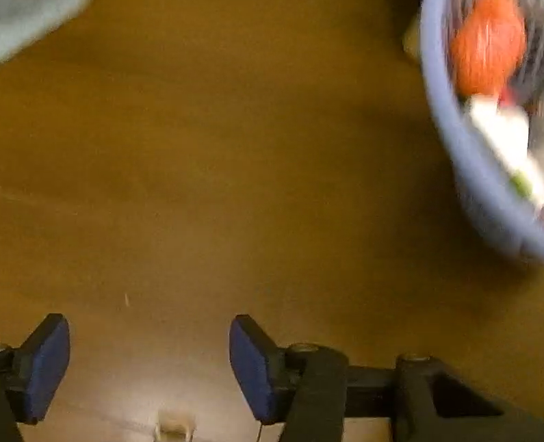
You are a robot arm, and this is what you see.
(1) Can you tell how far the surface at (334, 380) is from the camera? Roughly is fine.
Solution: The surface at (334, 380) sits about 93 mm away.
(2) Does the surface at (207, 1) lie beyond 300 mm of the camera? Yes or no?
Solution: yes
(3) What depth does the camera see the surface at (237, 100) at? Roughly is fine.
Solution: 442 mm or so.
